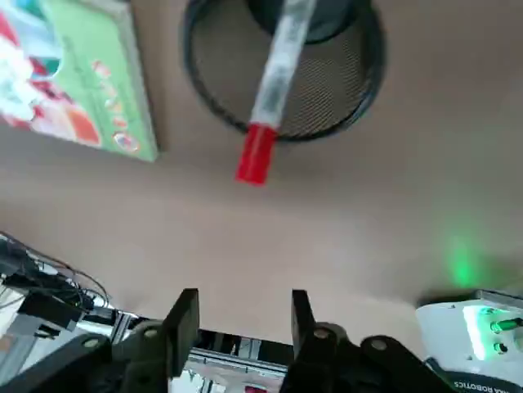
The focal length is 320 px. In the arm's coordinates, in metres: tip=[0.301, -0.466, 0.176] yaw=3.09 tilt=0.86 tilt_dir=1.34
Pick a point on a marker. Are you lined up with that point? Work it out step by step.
Marker: pixel (274, 87)
Going straight down, the gripper lands at: (300, 83)
Offset right in the image ≈ -0.011 m
Offset up in the image ≈ 0.035 m
Image right, in the arm's axes = (cos(yaw), sin(yaw)) = (cos(3.09), sin(3.09)) = (-0.999, 0.052)
Image up, in the arm's axes = (-sin(yaw), cos(yaw)) = (-0.052, -0.999)
Move = offset right × image right + offset up × image up = -0.011 × (-0.999, 0.052) + 0.035 × (-0.052, -0.999) = (0.009, -0.036) m
Target = tip + move = (0.301, -0.466) + (0.009, -0.036) = (0.310, -0.502) m
Distance to move = √(0.009² + (-0.036)²) = 0.037 m
Lined up (within 0.02 m)? 0.037 ≥ 0.02, so no
